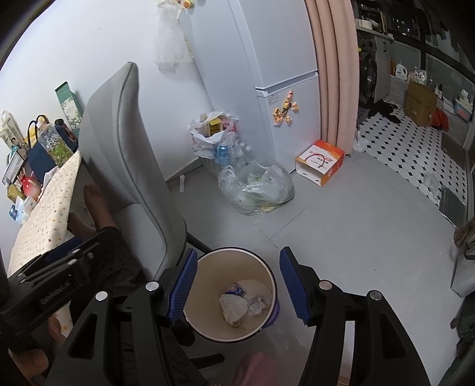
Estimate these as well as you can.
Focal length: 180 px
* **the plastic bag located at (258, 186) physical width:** 35.1 centimeters
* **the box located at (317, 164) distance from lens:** 96.4 centimeters
